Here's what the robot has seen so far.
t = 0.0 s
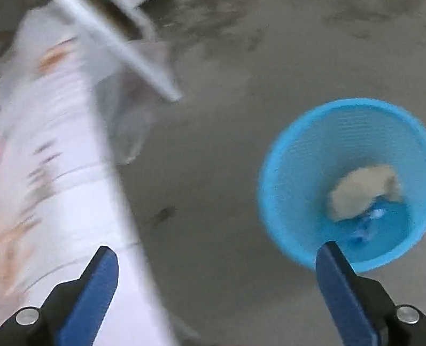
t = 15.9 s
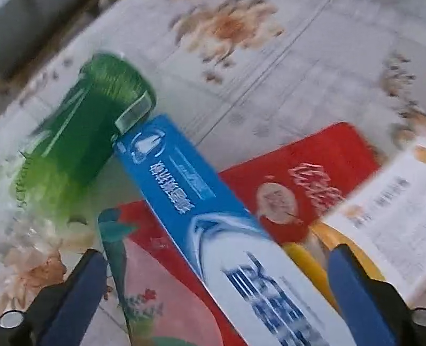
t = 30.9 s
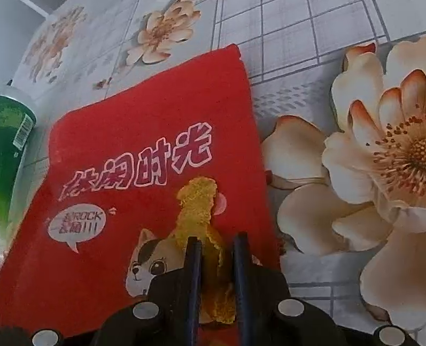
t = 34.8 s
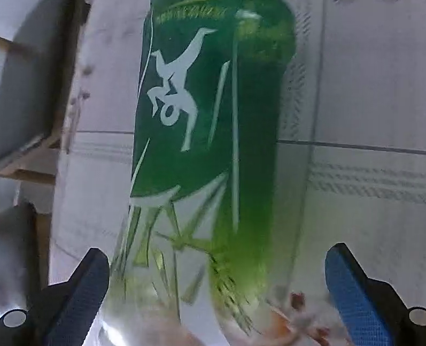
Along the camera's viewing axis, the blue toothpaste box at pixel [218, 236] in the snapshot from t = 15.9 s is seven inches out.
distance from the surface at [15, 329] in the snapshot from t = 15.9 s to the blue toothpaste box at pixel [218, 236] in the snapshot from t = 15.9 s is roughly five inches
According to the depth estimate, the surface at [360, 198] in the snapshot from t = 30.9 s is four inches from the camera.
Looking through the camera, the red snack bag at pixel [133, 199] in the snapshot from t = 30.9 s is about six inches away.
